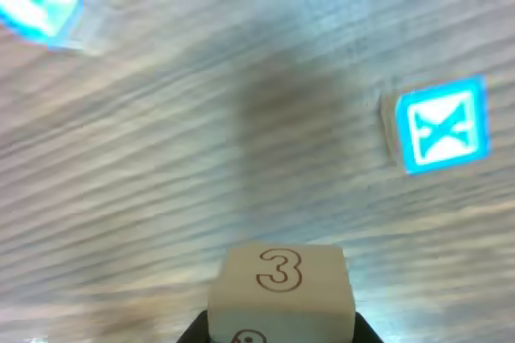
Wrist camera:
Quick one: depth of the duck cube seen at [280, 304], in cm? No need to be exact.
8 centimeters
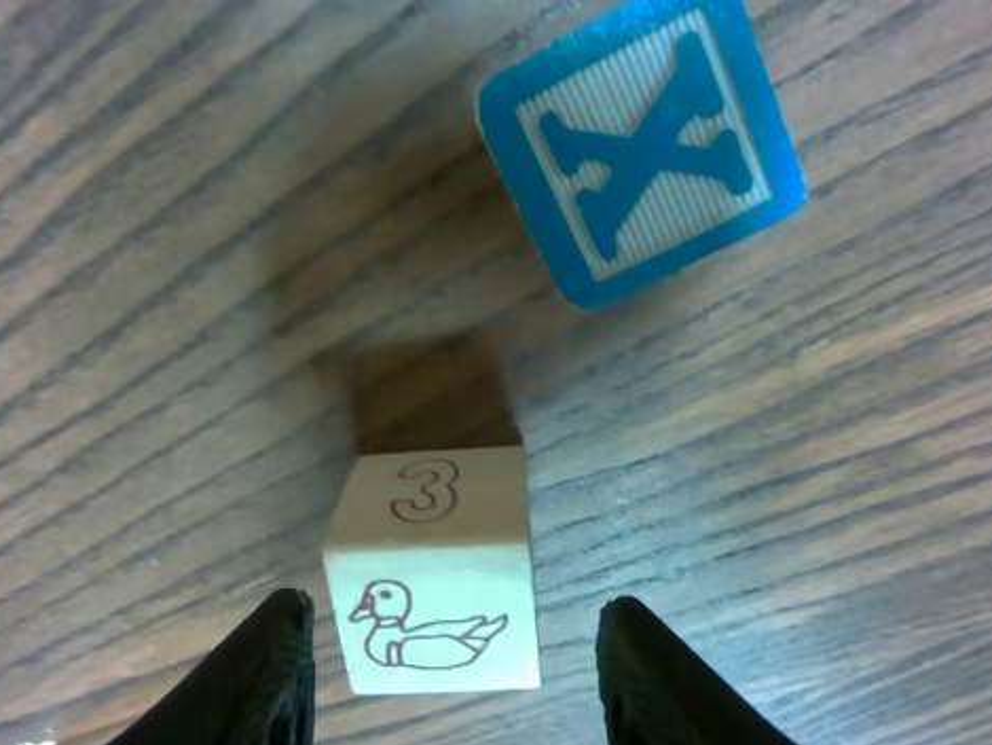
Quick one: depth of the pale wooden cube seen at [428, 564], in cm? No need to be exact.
10 centimeters
